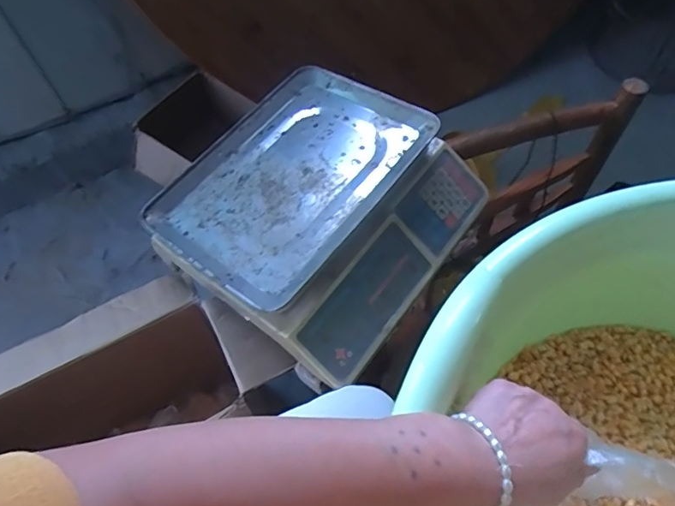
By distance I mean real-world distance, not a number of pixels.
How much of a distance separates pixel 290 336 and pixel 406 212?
20.6cm

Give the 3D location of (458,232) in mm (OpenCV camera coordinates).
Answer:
(163, -27, 637)

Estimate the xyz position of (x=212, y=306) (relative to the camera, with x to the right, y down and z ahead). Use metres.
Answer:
(-0.186, 0.079, 0.715)

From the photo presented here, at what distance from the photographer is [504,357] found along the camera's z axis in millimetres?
480

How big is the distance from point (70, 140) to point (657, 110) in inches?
61.22

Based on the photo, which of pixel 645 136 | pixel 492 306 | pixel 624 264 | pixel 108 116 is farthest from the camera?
pixel 108 116

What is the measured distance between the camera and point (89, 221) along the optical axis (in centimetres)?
134.3

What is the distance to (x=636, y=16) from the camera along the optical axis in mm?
1217

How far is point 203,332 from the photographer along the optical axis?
0.689m

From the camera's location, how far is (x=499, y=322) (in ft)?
1.371

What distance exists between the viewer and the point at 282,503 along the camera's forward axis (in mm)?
254

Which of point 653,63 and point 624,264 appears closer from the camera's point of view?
point 624,264

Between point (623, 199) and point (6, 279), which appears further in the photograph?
point (6, 279)

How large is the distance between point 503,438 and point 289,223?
351 millimetres

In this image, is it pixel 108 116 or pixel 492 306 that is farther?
pixel 108 116

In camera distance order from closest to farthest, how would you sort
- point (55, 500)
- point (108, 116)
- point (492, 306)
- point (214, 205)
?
point (55, 500), point (492, 306), point (214, 205), point (108, 116)

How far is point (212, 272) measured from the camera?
54.4 cm

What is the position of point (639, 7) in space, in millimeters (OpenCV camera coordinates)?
(772, -628, 1203)

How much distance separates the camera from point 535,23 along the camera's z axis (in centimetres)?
127.3

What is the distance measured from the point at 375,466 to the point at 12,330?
114.2 cm

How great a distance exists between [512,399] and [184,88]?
3.600 feet

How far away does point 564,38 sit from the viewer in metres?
1.294

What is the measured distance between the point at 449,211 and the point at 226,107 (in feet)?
2.553
